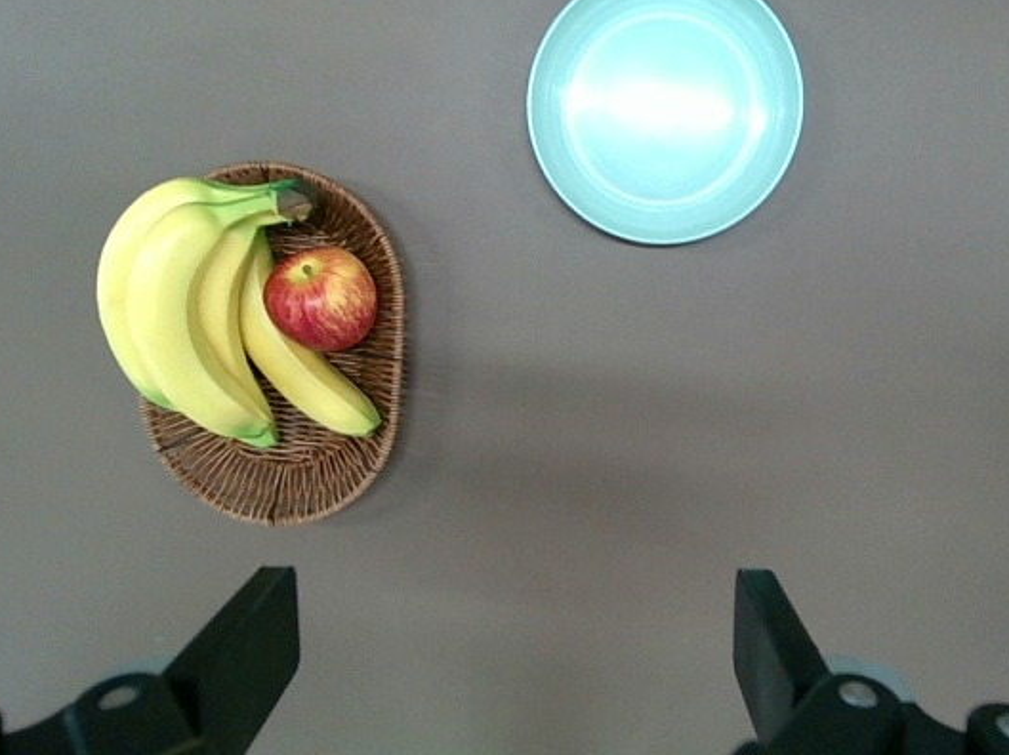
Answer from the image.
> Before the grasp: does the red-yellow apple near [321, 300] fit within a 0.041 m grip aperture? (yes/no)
No
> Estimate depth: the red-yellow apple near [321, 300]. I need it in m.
From the viewpoint of this photo, the red-yellow apple near [321, 300] is 0.511 m away.
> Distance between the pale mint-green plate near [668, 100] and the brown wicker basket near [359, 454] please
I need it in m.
The real-world distance between the pale mint-green plate near [668, 100] and the brown wicker basket near [359, 454] is approximately 0.361 m.
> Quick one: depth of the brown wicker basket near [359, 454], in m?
The brown wicker basket near [359, 454] has a depth from the camera of 0.579 m.
